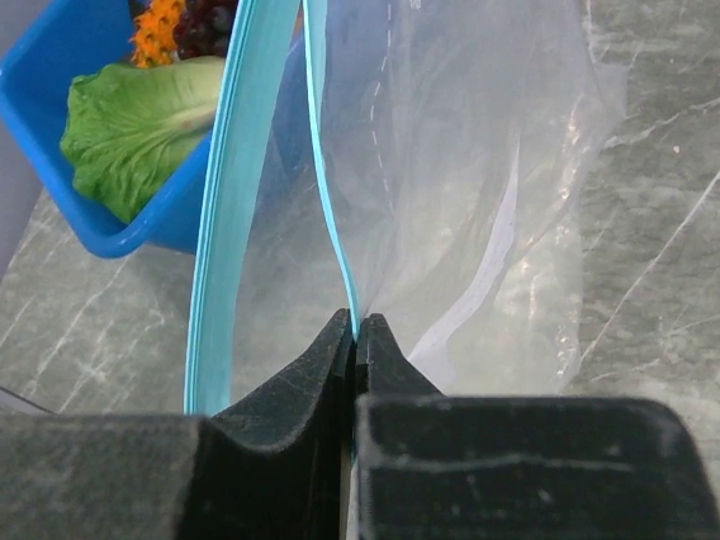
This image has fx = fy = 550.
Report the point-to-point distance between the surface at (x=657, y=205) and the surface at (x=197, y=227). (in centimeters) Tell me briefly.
I get 35.6 cm.
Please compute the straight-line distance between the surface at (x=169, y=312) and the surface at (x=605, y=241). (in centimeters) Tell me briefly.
Around 39.3 cm.
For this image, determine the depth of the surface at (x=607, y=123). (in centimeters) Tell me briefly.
That's 41.0 cm.
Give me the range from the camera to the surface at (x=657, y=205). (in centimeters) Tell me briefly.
Looks like 38.0 cm.
